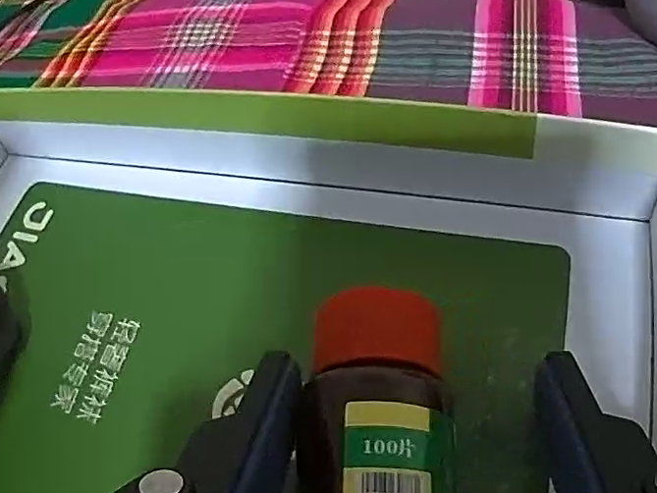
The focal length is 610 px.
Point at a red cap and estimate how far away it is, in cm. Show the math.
Location: (364, 325)
Endpoints: (315, 329), (440, 331)
Size in pixels = sqrt((440 - 315)^2 + (331 - 329)^2) = 125 px
Actual size ≈ 2.6 cm
Depth = focal length * actual size / size in pixels = 610 * 2.6 / 125 = 12.7 cm
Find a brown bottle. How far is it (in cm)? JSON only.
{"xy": [375, 426], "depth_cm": 10.4}
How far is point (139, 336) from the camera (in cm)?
14.9
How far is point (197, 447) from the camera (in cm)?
8.6
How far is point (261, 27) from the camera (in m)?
0.24
